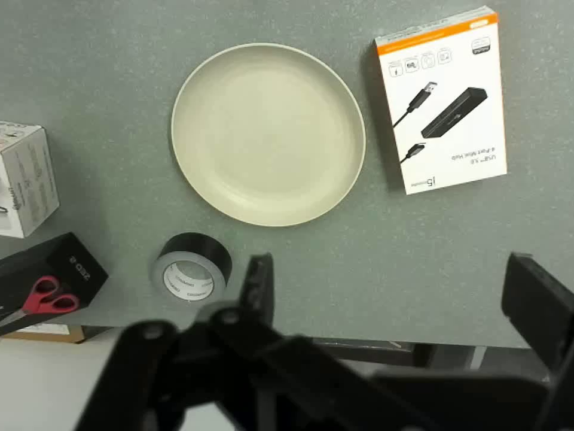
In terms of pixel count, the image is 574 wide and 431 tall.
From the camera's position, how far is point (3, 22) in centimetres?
55.7

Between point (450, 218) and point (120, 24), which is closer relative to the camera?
point (120, 24)

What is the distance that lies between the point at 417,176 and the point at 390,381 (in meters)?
0.493

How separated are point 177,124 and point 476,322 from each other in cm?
57.4

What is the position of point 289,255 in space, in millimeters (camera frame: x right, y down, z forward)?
(4, 64, 701)

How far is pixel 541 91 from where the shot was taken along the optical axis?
0.527 meters

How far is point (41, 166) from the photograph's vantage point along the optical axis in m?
0.637

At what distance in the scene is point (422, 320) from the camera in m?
0.742

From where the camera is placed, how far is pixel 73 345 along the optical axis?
105.4 centimetres

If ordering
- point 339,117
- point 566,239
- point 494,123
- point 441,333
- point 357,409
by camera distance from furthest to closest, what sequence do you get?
1. point 441,333
2. point 566,239
3. point 339,117
4. point 494,123
5. point 357,409

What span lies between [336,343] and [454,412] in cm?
81.4

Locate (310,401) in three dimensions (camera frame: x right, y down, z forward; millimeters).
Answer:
(4, 35, 81)

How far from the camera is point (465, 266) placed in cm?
67.5

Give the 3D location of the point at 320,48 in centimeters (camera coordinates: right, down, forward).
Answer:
(4.0, -20.2, 52.9)

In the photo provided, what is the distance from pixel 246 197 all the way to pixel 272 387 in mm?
551

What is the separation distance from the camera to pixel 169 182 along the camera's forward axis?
2.151 ft

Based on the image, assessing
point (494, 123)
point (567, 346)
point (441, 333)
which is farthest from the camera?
point (441, 333)

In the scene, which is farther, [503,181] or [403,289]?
[403,289]

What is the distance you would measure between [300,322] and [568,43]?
565mm

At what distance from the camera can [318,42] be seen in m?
0.526

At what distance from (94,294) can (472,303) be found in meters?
0.617

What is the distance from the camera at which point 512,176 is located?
1.930 feet

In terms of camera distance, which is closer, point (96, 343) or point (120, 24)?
point (120, 24)
